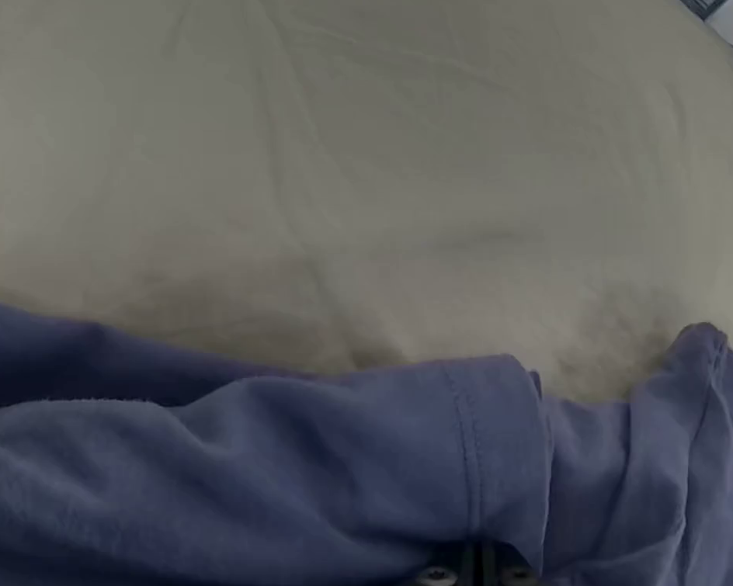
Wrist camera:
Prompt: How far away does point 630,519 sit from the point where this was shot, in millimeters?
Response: 95 mm

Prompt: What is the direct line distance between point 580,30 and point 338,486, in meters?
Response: 0.332 m

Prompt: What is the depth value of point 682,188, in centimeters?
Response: 22.0 cm

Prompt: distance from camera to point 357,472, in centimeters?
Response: 8.7 cm

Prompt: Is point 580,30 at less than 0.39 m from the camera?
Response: Yes

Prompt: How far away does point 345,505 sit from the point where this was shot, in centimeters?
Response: 8.6 cm

